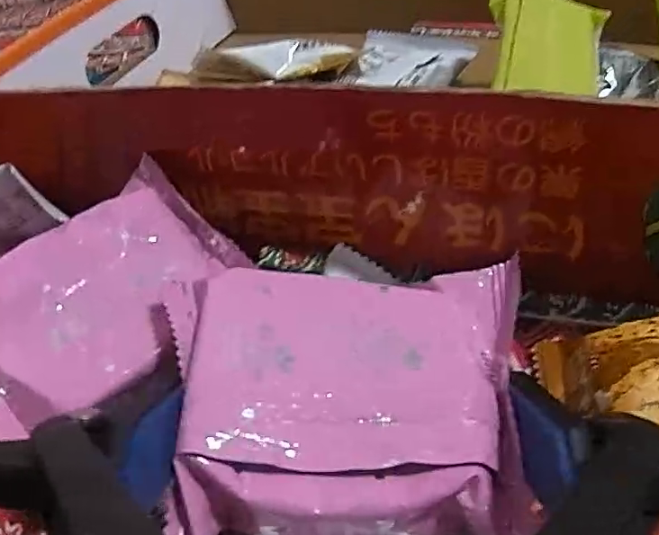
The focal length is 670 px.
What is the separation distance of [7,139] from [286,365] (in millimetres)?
174

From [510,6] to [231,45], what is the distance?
8.30 inches

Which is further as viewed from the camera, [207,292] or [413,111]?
[413,111]

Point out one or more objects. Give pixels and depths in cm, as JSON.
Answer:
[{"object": "orange cardboard box", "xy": [419, 169], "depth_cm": 18.3}, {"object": "pink packet", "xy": [341, 387], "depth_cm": 12.7}]

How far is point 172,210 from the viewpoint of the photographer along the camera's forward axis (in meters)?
0.203

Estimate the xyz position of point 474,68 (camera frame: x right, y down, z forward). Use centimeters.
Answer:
(7.6, -10.3, 33.3)

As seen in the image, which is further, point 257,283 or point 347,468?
point 257,283

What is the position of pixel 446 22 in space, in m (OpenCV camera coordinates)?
(0.069, -0.145, 0.375)

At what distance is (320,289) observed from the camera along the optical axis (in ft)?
0.473

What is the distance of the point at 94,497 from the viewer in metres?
0.072

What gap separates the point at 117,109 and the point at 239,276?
95 mm

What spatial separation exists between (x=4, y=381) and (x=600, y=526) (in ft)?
0.485

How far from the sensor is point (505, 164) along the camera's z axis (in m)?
0.173

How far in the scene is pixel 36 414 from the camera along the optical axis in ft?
0.507

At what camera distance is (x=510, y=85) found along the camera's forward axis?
0.665 ft

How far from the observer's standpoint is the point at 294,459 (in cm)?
11.6

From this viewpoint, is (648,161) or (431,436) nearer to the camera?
(431,436)

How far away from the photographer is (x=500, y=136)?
16.8 cm
